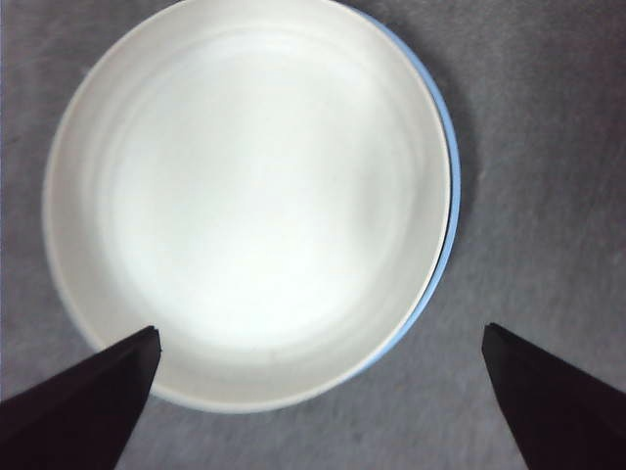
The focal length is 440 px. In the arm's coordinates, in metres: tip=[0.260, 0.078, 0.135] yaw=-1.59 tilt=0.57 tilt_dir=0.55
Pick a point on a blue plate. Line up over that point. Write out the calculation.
Blue plate: pixel (456, 197)
Where the gripper would land: (384, 315)
Gap right in the image: about 0.034 m
Gap up in the image: about 0.055 m
Image right, in the arm's axes = (cos(yaw), sin(yaw)) = (cos(-1.59), sin(-1.59)) = (-0.019, -1.000)
Image up, in the arm's axes = (-sin(yaw), cos(yaw)) = (1.000, -0.019)
Move = gap right * image right + gap up * image up = 0.034 * (-0.019, -1.000) + 0.055 * (1.000, -0.019) = (0.054, -0.035) m
New position = tip + move = (0.260, 0.078) + (0.054, -0.035) = (0.314, 0.043) m
Length of the move = sqrt(0.054^2 + (-0.035)^2) = 0.064 m
Lined up before the move (within 0.02 m)? 0.064 >= 0.02, so no
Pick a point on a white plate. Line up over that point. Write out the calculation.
White plate: pixel (250, 201)
Where the gripper would land: (384, 315)
Gap right in the image: about -0.077 m
Gap up in the image: about 0.060 m
Image right, in the arm's axes = (cos(yaw), sin(yaw)) = (cos(-1.59), sin(-1.59)) = (-0.019, -1.000)
Image up, in the arm's axes = (-sin(yaw), cos(yaw)) = (1.000, -0.019)
Move = gap right * image right + gap up * image up = -0.077 * (-0.019, -1.000) + 0.060 * (1.000, -0.019) = (0.061, 0.076) m
New position = tip + move = (0.260, 0.078) + (0.061, 0.076) = (0.321, 0.154) m
Length of the move = sqrt(0.061^2 + 0.076^2) = 0.097 m
Lined up before the move (within 0.02 m)? 0.097 >= 0.02, so no
